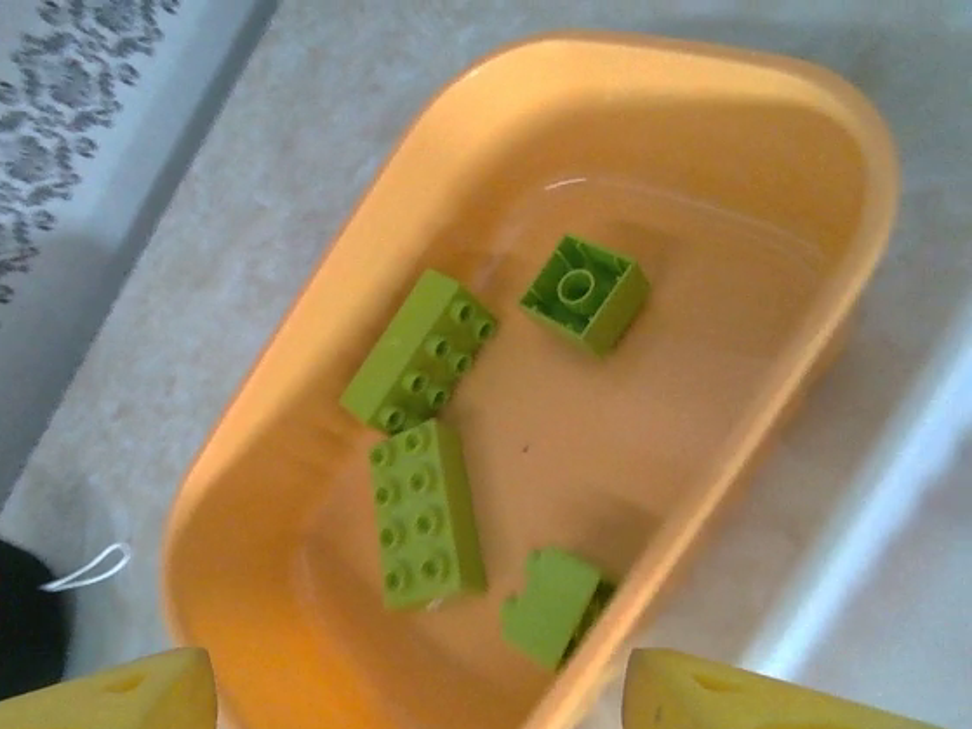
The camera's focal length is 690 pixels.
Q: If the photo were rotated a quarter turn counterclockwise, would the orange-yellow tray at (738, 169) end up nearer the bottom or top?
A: top
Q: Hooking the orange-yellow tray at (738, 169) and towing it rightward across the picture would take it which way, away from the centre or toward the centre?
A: away from the centre
